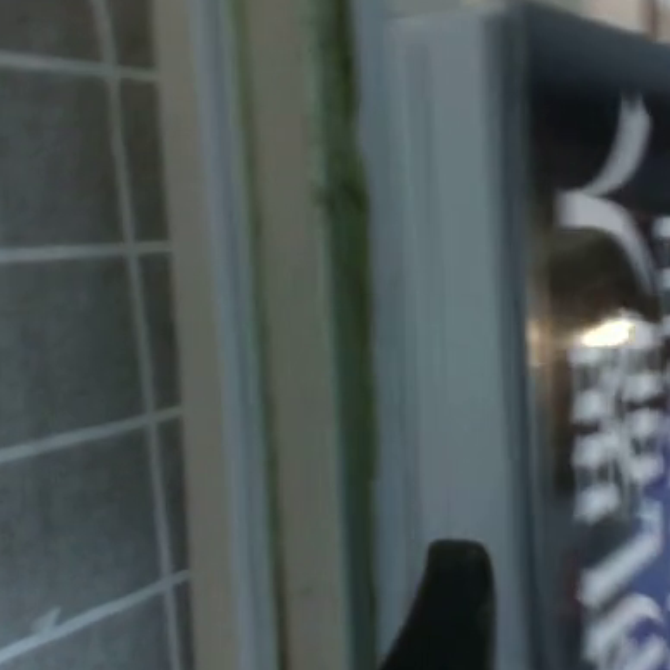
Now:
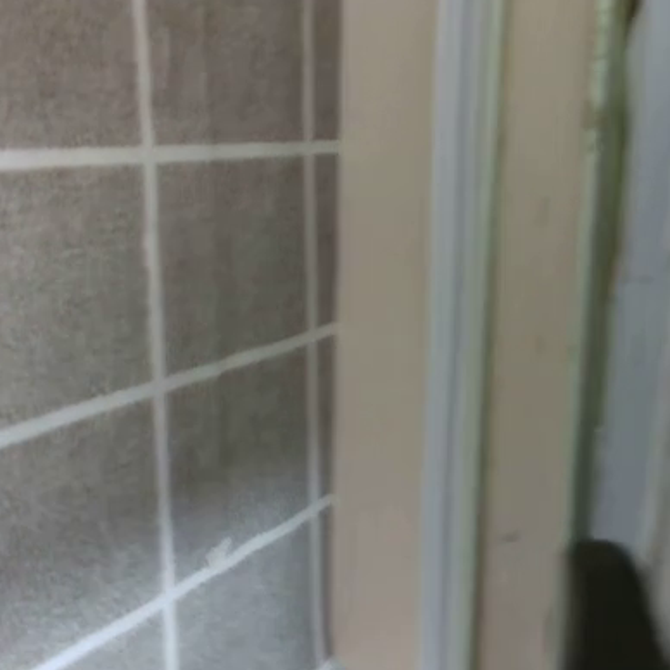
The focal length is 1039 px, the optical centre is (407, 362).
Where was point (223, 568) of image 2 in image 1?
[54, 637]
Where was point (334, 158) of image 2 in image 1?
[164, 256]
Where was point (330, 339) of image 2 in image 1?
[175, 421]
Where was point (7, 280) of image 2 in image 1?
out of view
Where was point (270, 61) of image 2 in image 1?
[75, 175]
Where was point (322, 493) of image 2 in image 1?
[175, 567]
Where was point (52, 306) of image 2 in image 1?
out of view
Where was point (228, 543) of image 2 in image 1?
[59, 613]
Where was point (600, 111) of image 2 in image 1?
[323, 190]
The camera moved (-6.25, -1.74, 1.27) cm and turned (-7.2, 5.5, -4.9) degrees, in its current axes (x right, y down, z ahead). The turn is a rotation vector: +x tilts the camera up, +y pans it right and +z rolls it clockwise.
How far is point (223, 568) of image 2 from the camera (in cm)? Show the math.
Same point in image 1: (54, 637)
Lens distortion: small
With the camera's turn undone = (54, 637) rotated by (7.2, -5.5, 4.9) degrees = (-69, 473)
Disparity in x = -69 - 223 = -292 px
Pixels from centre = -69 - 407 = -476 px
Depth = (focal length * move right - pixels from centre * move ahead) / disparity = (1039 * (-6.25) - (-476) * 1.27) / (-292) = (-6493.75 - (-604.52)) / (-292) = -5889.23 / (-292) = 20.2 cm
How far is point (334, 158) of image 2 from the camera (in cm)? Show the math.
Same point in image 1: (164, 256)
Lens distortion: small
With the camera's turn undone = (164, 256) rotated by (7.2, -5.5, 4.9) degrees = (66, 91)
Disparity in x = 66 - 334 = -268 px
Pixels from centre = 66 - 407 = -341 px
Depth = (focal length * move right - pixels from centre * move ahead) / disparity = (1039 * (-6.25) - (-341) * 1.27) / (-268) = (-6493.75 - (-433.07)) / (-268) = -6060.68 / (-268) = 22.6 cm
